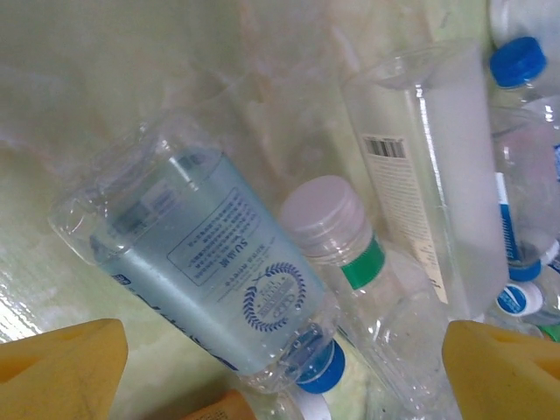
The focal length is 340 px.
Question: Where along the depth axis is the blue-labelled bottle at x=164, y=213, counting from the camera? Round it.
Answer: About 4 in from the camera.

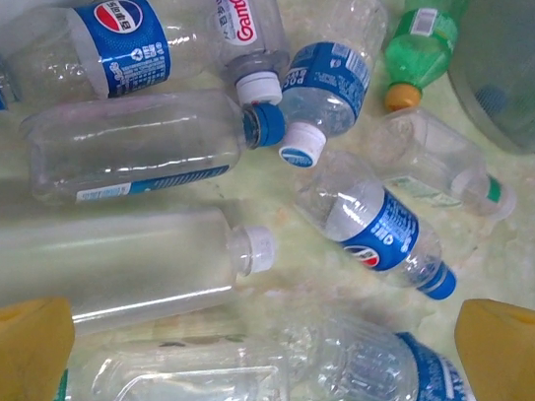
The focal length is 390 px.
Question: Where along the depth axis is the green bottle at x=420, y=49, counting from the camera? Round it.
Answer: About 14 in from the camera.

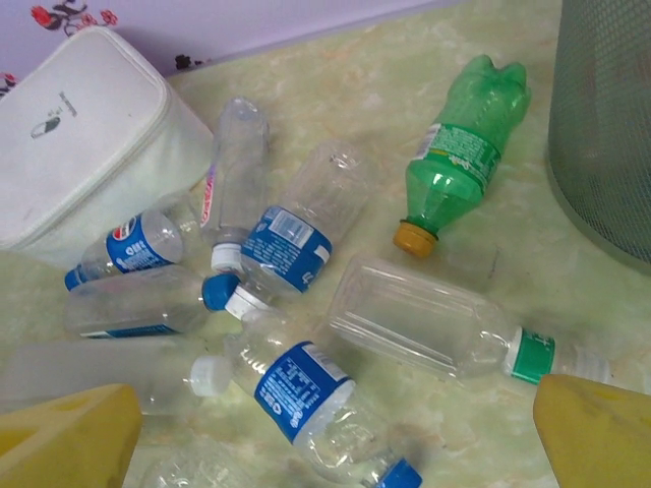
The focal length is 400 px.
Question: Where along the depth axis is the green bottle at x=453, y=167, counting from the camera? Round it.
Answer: About 11 in from the camera.

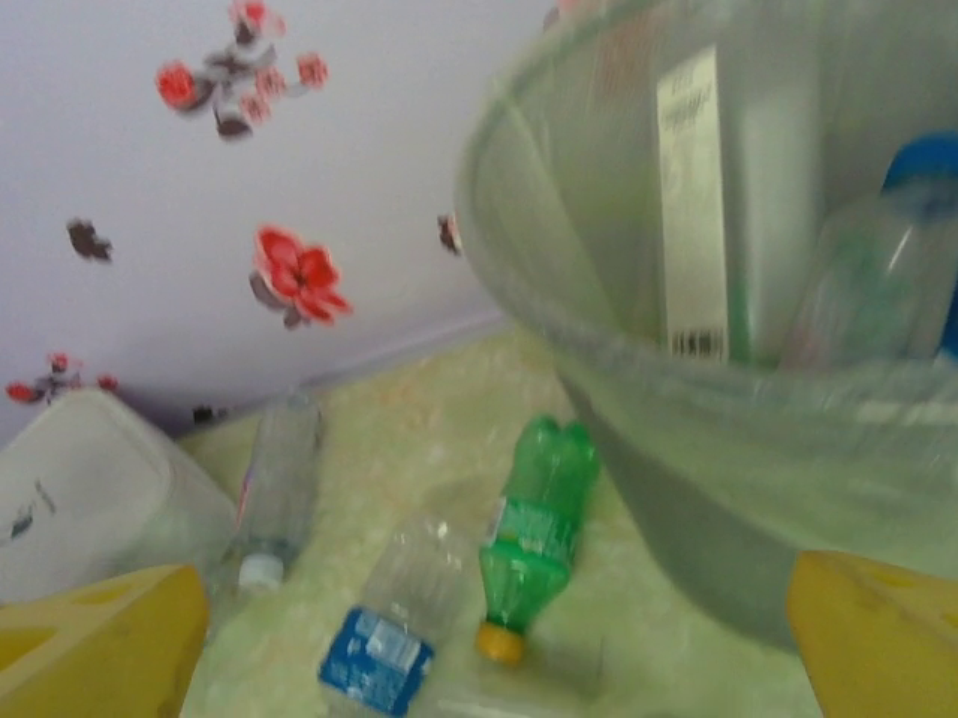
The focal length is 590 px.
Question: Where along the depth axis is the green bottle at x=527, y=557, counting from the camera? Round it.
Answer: About 14 in from the camera.

